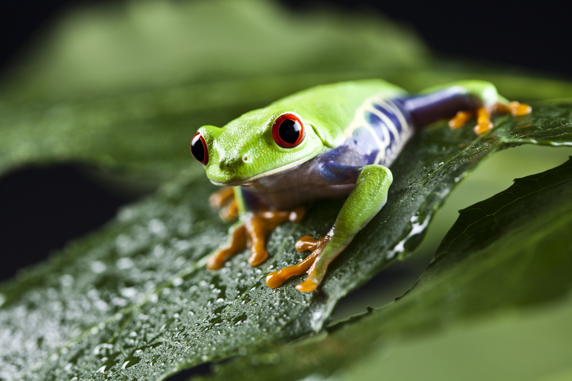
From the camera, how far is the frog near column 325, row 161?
4.0in
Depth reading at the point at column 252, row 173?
3.7in
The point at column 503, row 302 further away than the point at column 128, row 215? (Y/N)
N
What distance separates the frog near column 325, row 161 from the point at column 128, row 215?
1.8in
